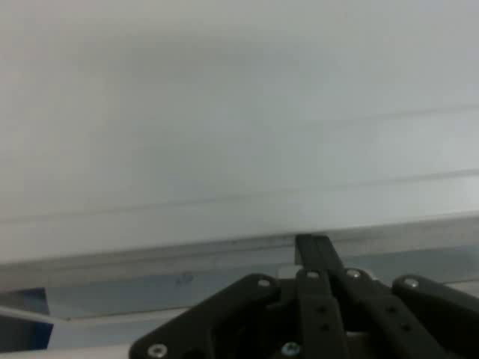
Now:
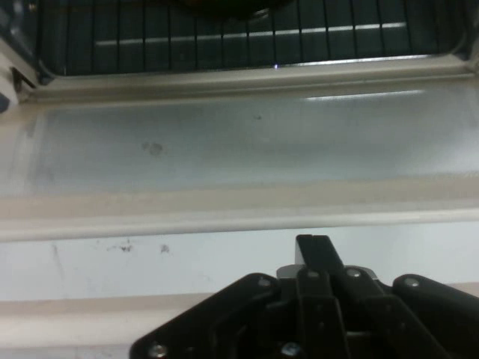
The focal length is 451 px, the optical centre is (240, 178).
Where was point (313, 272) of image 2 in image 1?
on the gripper
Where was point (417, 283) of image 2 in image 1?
on the gripper
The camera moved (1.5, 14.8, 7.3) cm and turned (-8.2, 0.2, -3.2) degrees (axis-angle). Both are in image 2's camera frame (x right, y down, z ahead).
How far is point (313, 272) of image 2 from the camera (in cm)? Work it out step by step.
Same point in image 1: it moves with the camera, so can't triangulate
Depth by eye ≈ 13.8 cm
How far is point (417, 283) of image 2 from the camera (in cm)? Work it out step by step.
Same point in image 1: it moves with the camera, so can't triangulate
Depth by eye ≈ 13.2 cm
